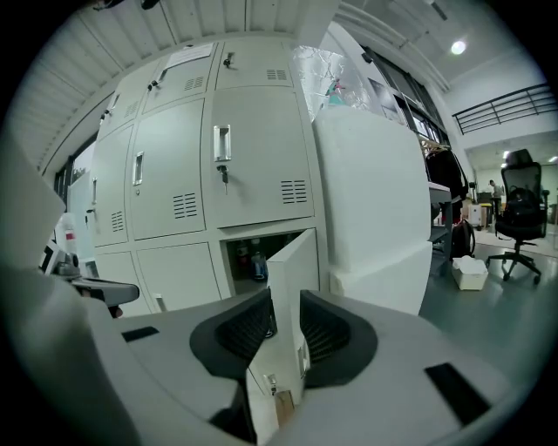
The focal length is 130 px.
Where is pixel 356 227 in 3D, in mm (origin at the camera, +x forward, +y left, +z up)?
(348, -218, -5)

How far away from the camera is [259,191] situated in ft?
1.041

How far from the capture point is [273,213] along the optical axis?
0.328 m

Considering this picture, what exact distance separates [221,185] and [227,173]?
0.037m

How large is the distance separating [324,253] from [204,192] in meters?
0.370

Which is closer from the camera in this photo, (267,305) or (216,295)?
(267,305)

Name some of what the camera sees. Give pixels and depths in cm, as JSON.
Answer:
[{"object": "bottles", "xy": [255, 259], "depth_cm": 49.8}]

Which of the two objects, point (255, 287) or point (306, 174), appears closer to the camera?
point (306, 174)

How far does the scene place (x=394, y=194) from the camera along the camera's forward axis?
31.6 cm

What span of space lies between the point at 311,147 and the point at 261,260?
1.388 ft

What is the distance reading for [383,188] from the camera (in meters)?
0.334

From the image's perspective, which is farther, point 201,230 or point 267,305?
point 201,230

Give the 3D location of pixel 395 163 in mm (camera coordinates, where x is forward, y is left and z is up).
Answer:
(300, -348, 191)

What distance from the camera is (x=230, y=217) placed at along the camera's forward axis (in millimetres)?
308

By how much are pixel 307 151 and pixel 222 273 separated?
16.20 inches

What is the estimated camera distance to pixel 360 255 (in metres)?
0.341

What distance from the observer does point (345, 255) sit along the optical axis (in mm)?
347

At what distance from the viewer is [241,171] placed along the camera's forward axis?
0.305 meters
